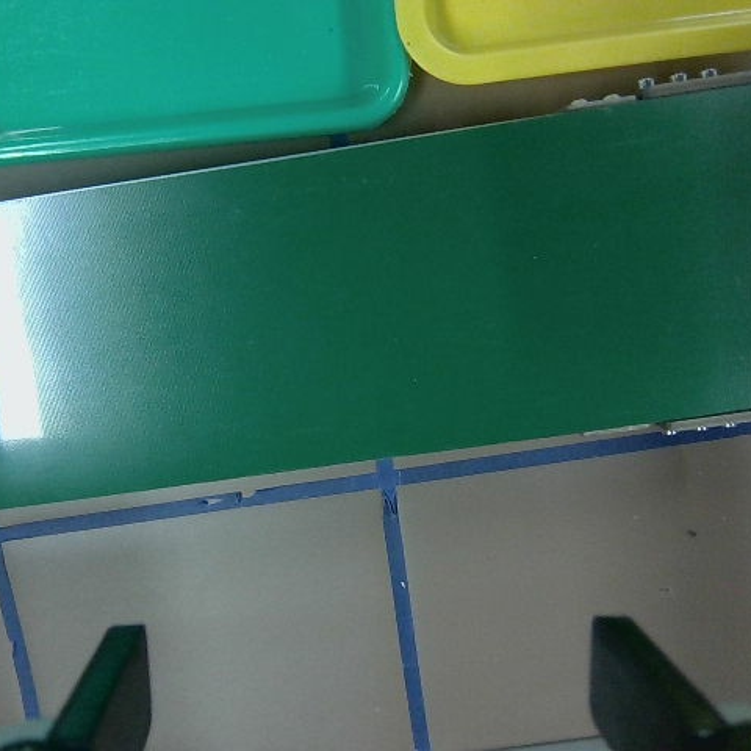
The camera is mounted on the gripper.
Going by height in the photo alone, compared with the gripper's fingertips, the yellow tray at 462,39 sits higher.
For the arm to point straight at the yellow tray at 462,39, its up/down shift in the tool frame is 21.0 cm up.
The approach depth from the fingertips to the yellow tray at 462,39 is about 25.2 cm.
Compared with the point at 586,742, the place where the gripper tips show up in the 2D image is higher.
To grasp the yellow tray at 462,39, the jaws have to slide right.
